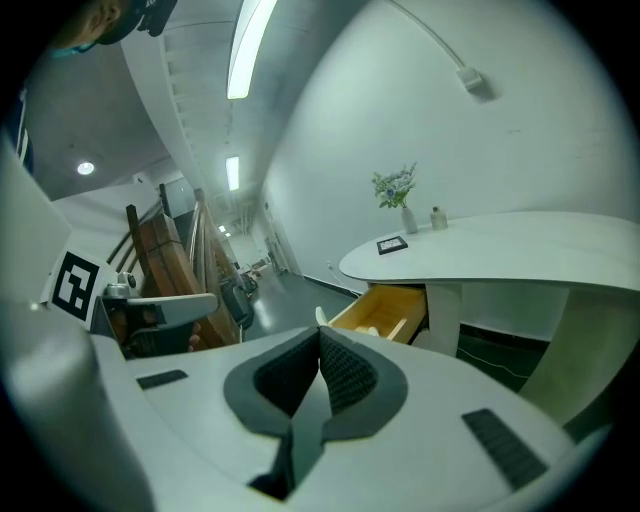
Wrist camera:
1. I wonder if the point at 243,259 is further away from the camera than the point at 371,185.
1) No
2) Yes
2
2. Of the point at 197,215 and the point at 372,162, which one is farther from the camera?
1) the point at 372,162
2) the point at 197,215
2
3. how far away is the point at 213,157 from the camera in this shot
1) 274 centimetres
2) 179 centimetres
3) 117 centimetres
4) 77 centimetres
2
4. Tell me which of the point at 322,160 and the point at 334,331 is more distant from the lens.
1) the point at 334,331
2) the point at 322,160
2
